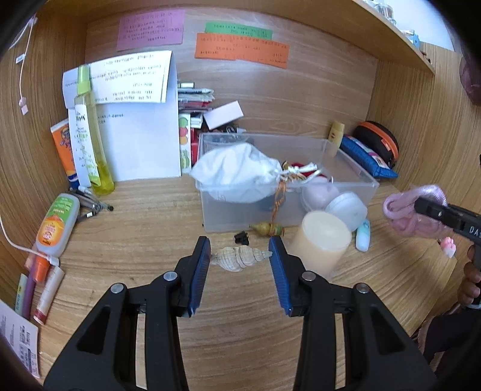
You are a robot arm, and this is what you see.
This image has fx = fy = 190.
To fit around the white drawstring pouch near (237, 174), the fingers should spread 8.5 cm.
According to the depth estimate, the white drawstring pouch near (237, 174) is 18.8 cm from the camera.
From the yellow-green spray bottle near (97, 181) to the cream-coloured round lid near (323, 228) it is 32.5 cm.
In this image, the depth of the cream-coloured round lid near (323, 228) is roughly 15.8 cm.
